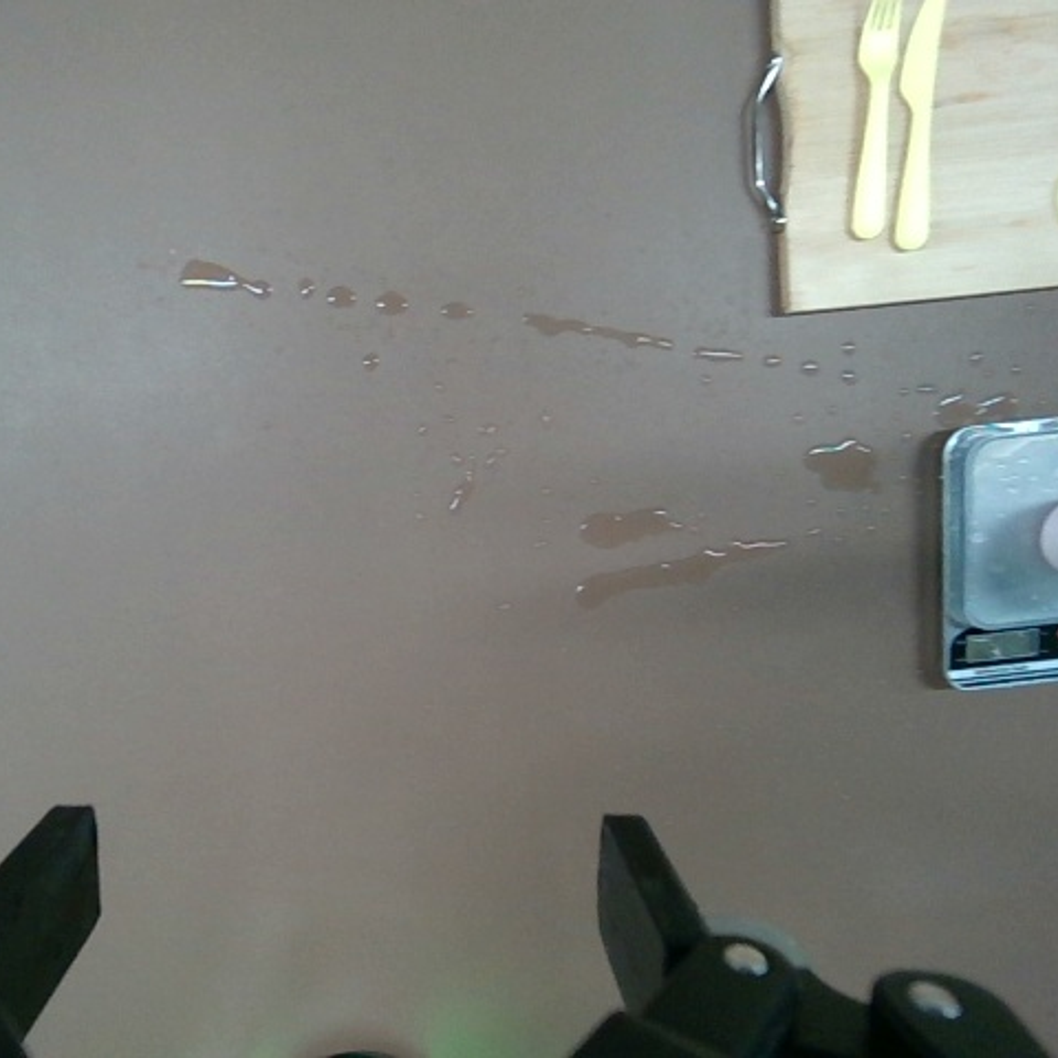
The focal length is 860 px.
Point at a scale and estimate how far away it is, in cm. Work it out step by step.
Location: (1021, 483)
Opposite edges: (1021, 422), (1021, 684)
Size in the image = 684 - 422 = 262 px
True size ≈ 20.3 cm
Depth = focal length * true size / size in the image = 860 * 20.3 / 262 = 66.6 cm
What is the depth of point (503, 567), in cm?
64.8
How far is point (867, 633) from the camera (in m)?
0.665
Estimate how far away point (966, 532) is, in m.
0.616
